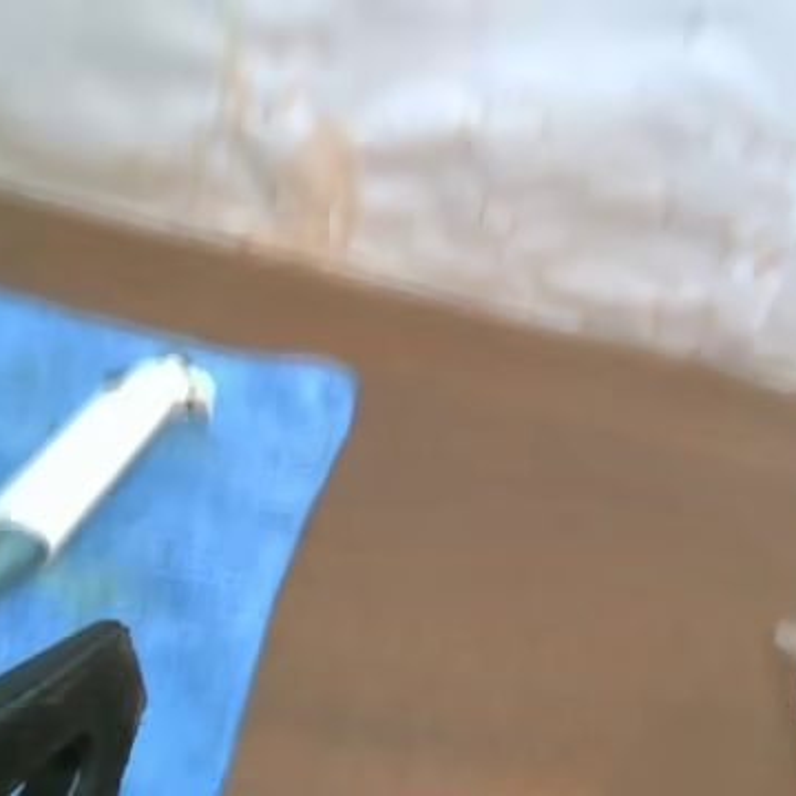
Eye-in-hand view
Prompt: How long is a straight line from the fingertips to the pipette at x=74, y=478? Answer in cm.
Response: It measures 26.3 centimetres.

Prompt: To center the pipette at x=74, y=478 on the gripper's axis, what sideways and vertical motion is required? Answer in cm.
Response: The gripper should go 17.4 centimetres left and 9.1 centimetres down.

